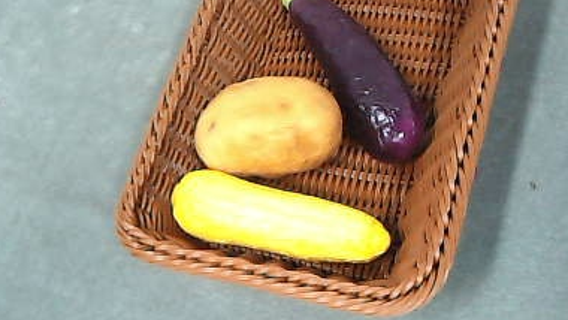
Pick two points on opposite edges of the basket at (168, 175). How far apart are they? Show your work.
Real span ≈ 19.3 cm
Edge pixels: (185, 42), (488, 118)
Apparent span = √((488 - 185)² + (118 - 42)²) = 312 px
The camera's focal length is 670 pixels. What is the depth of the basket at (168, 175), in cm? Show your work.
Distance = focal length · real span / apparent span = 670 · 19.3 / 312 = 41.4 cm
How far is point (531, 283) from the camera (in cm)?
38.4
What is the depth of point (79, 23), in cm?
55.9
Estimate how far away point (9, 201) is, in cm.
50.6
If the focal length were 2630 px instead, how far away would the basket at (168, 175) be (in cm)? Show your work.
Distance = focal length · real span / apparent span = 2630 · 19.3 / 312 = 162.7 cm
